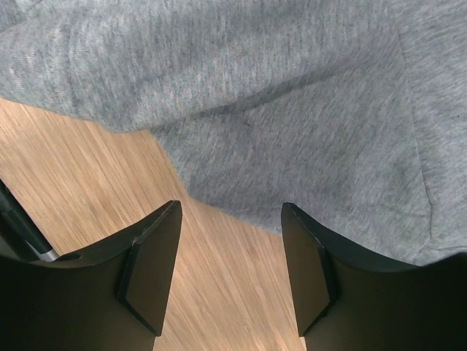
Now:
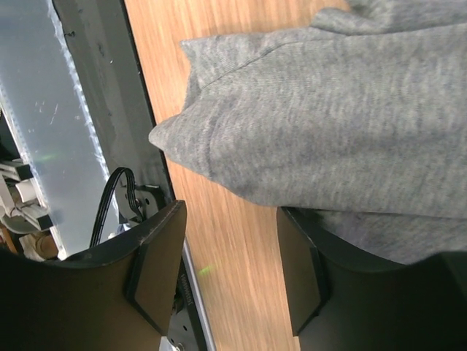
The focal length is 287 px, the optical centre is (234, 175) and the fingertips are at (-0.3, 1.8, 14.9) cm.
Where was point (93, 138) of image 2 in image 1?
out of view
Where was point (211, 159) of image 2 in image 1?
[74, 77]
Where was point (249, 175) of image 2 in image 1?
[125, 96]
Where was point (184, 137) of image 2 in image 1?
[25, 53]
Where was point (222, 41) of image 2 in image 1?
out of view
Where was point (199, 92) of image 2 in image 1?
[22, 14]
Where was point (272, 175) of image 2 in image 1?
[152, 90]
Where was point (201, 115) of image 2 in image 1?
[42, 27]
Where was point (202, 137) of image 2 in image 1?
[54, 48]
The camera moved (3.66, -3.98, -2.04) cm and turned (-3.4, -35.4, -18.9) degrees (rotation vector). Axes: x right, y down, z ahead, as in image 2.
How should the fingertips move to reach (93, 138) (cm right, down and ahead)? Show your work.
Match in image 1: out of view, so can't triangulate
Depth by eye ≈ 30.5 cm
Right of the camera ≈ -15.2 cm
Down from the camera ≈ -3.9 cm
Offset = (right, down, depth) - fingertips = (-15.2, -3.9, 30.5) - (-0.3, 1.8, 14.9) = (-14.9, -5.7, 15.6) cm
Between the fingers? no
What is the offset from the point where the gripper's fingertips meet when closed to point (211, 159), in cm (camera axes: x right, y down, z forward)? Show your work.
Match in image 1: (74, 77)
Lens distortion: small
Corrected for the turn = (74, 77) rotated by (3.4, 35.4, 18.9) degrees = (300, 52)
Disparity in y = 52 - 159 = -107 px
Pixels from centre = 52 - 175 = -123 px
Depth = (focal length · move down - pixels from centre · move ahead) / disparity = (287 · (-3.98) - (-123) · (-2.04)) / (-107) = (-1142.26 - 250.92) / (-107) = -1393.18 / (-107) = 13.0 cm
Right of the camera = (x - centre x) · depth / focal length = (211 - 234) · 13.0 / 287 = -1.0 cm
Down from the camera = (y - centre y) · depth / focal length = (159 - 175) · 13.0 / 287 = -0.7 cm
Offset = (right, down, depth) - fingertips = (-1.0, -0.7, 13.0) - (-0.3, 1.8, 14.9) = (-0.7, -2.5, -1.9) cm
Between the fingers? no
